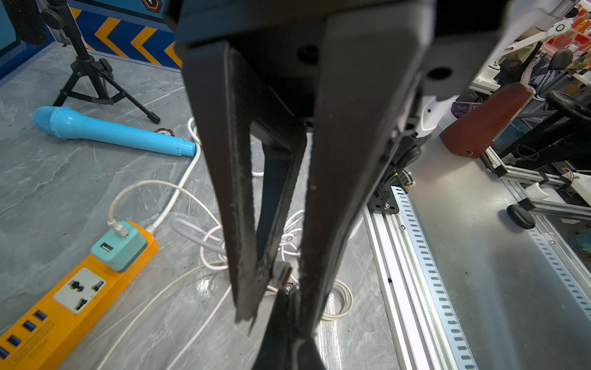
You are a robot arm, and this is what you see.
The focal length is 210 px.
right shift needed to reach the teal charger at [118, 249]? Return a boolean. False
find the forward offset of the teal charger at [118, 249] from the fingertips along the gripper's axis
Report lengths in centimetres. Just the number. 10.4
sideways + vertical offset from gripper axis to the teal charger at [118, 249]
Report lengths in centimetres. left by 18.3 and down by 7.3
